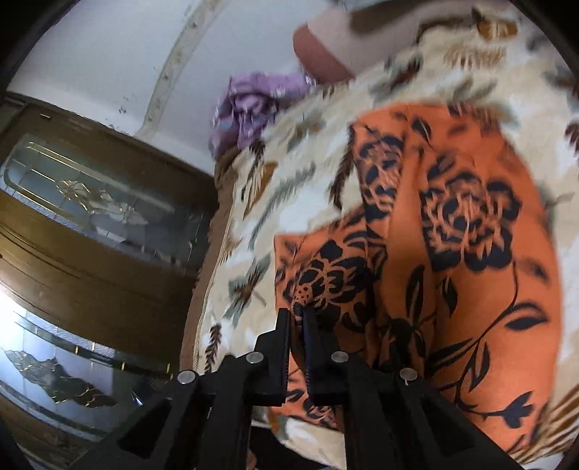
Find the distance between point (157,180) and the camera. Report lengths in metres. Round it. Approximately 0.95 m.
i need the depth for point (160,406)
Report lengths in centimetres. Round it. 5 cm from the camera.
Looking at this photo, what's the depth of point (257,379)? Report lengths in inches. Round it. Point (257,379) sits about 3 in away.
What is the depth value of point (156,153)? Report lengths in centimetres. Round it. Around 94 cm.
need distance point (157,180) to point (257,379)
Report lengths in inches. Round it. Around 47 in.
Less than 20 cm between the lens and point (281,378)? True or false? True.
